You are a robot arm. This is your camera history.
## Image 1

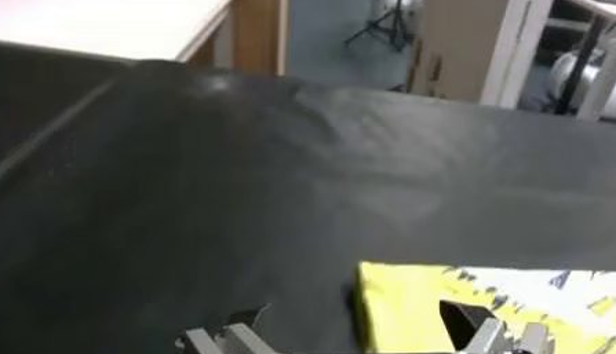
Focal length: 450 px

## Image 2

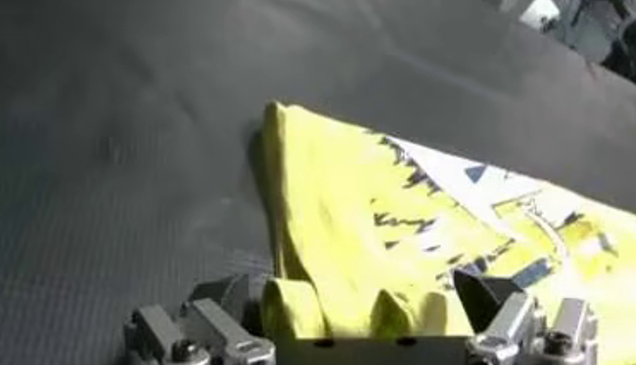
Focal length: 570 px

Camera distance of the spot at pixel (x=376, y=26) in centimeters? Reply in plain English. Its depth is about 42.3 cm.
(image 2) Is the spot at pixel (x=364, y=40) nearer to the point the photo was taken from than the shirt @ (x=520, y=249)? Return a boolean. False
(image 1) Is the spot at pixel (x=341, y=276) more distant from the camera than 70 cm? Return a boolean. False
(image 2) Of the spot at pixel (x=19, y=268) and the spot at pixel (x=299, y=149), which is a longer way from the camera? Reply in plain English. I'd go with the spot at pixel (x=299, y=149).
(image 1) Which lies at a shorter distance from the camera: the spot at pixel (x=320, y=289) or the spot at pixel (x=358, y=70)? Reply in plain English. The spot at pixel (x=320, y=289) is in front.
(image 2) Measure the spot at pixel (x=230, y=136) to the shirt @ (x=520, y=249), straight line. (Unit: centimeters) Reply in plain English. Looks like 18.8 cm.
